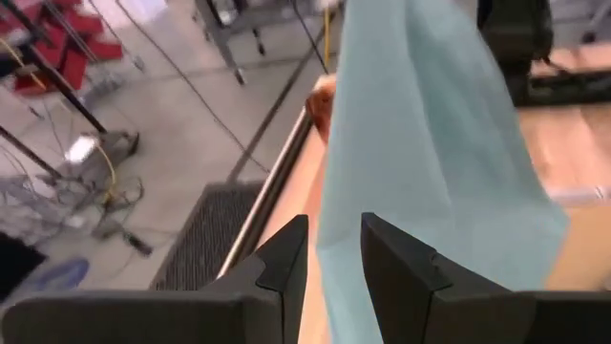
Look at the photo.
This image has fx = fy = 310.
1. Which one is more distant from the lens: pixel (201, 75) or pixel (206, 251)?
pixel (201, 75)
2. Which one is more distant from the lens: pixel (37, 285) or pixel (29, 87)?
pixel (29, 87)
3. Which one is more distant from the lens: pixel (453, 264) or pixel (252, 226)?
pixel (252, 226)
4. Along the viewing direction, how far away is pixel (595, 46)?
56.8cm
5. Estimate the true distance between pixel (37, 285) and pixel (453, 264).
242.0cm
